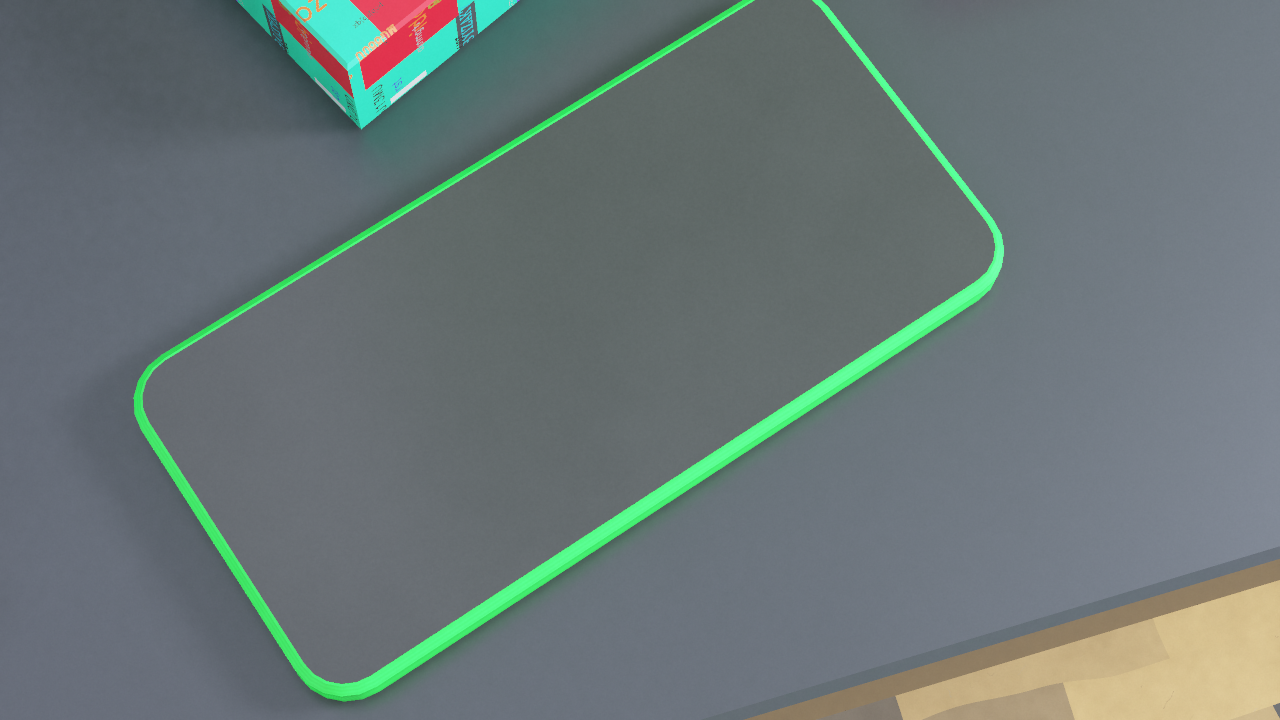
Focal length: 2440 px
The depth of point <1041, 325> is forty-eight centimetres.
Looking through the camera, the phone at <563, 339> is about forty-seven centimetres away.
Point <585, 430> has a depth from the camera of forty-six centimetres.
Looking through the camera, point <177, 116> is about forty-nine centimetres away.
